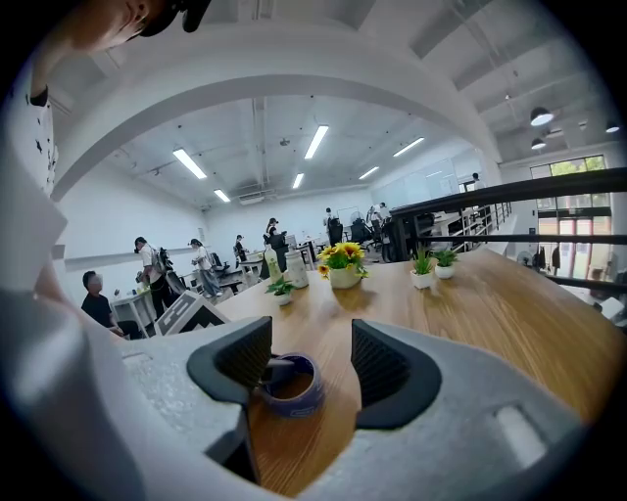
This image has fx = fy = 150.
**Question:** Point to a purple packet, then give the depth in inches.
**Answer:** I don't see the purple packet anywhere in the frame.

